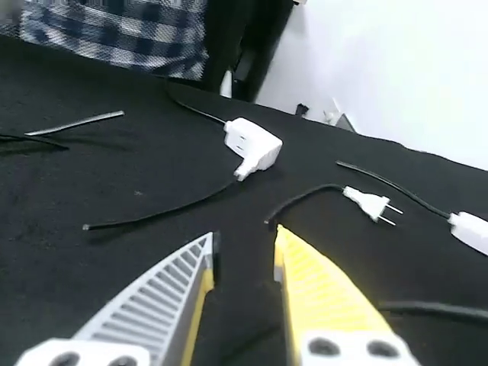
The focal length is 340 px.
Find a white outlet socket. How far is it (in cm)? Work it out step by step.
Position in the image: (252, 144)
Opposite edges: (233, 151), (278, 138)
Apparent size = sqrt((278 - 233)^2 + (151 - 138)^2) = 47 px
Actual size: about 4.4 cm
Depth = focal length * actual size / apparent size = 340 * 4.4 / 47 = 31.8 cm
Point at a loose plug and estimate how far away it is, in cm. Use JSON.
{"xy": [370, 204], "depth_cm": 31.8}
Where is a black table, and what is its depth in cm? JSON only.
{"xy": [115, 167], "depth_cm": 26.2}
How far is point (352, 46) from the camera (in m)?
1.441
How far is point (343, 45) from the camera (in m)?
1.509
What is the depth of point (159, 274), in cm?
10.4
